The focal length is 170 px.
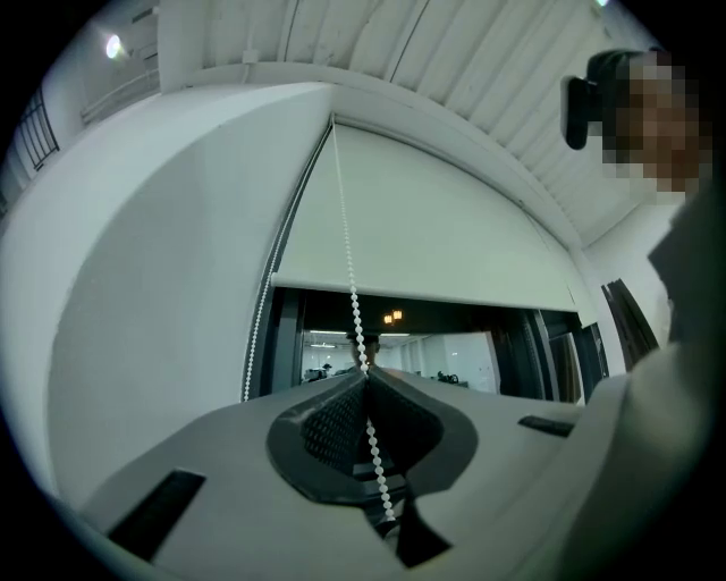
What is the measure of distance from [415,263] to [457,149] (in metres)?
1.002

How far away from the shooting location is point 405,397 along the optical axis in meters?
0.070

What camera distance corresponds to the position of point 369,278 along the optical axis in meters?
0.284

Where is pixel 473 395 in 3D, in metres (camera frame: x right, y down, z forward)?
(0.049, 0.047, 0.060)

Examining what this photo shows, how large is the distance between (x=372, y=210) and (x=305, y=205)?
150 millimetres

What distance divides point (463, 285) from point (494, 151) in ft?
3.786

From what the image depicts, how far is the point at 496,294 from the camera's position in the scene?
1.179ft

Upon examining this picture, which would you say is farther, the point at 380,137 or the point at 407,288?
the point at 380,137

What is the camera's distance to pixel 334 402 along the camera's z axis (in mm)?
68

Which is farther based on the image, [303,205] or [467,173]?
[467,173]

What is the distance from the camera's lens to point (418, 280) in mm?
309

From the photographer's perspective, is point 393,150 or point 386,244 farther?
point 393,150

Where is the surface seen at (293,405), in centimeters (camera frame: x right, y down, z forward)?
(-2.7, 4.7, 5.8)

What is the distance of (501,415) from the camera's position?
0.042m

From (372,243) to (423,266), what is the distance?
11.2 centimetres

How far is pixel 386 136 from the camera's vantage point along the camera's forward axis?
2.339ft

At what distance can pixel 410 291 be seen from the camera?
293 millimetres

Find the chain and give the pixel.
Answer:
(348, 250)

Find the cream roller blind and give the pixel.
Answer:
(442, 233)
